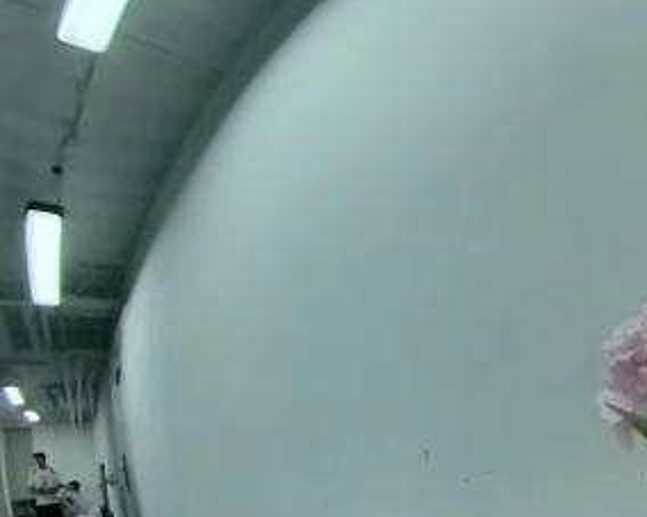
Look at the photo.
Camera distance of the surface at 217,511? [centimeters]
91.6 cm
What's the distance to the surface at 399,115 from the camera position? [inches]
23.7 in
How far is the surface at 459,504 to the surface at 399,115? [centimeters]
61.6 cm
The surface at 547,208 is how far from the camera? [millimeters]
344 mm
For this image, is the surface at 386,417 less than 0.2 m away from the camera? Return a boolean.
false
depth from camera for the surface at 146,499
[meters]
1.917 m
